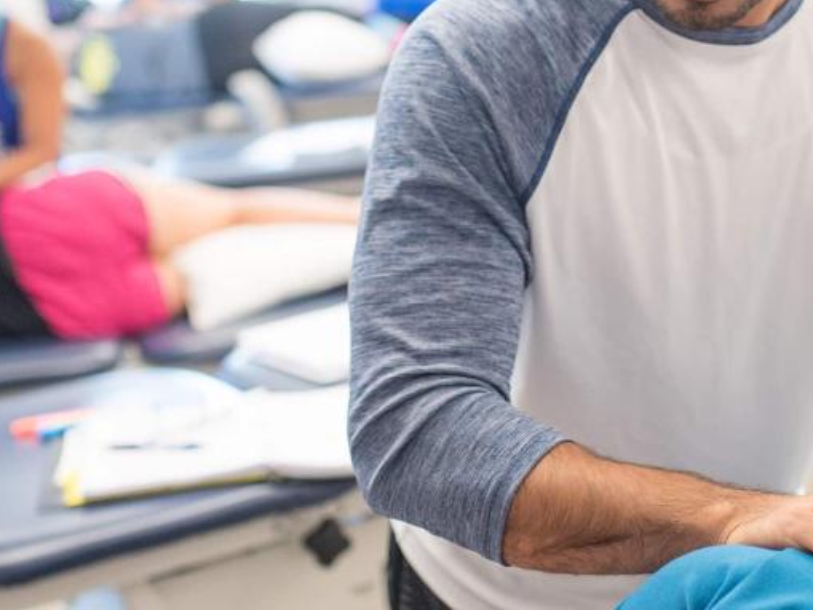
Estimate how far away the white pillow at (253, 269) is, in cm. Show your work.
Edges: (184, 290), (357, 233)
Actual span ≈ 32.3 cm
Span in pixels = √((357 − 184)² + (290 − 233)²) = 182 px
Focal length ≈ 1470 px
Distance = focal length × actual span ÷ span in pixels = 1470 × 32.3 ÷ 182 = 260.9 cm
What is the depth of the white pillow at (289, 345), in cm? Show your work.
Edges: (227, 359), (350, 354)
Actual span ≈ 16.3 cm
Span in pixels = √((350 − 227)² + (359 − 354)²) = 123 px
Distance = focal length × actual span ÷ span in pixels = 1470 × 16.3 ÷ 123 = 194.8 cm
